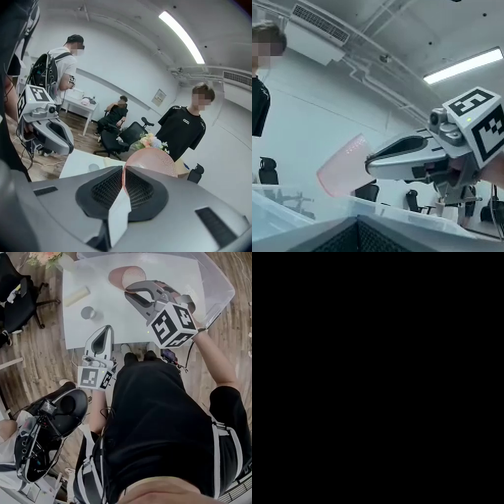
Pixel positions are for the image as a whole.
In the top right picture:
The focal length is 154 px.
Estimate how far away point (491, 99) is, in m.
0.146
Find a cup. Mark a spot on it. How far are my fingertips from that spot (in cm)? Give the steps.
Where the fingertips would meet: pixel (367, 211), depth ~ 11.0 cm
Cup: pixel (343, 166), depth ~ 22.9 cm
Ahead = object depth - fingertip depth = 22.9 - 11.0 = 11.9 cm
Right of the fingertips ~ -2.9 cm
Down from the fingertips ~ -1.3 cm
Straight-line distance = sqrt(ahead**2 + right**2 + down**2) = sqrt(11.9**2 + (-2.9)**2 + (-1.3)**2) = 12.3 cm
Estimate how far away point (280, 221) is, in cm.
28.6
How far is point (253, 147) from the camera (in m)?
2.142
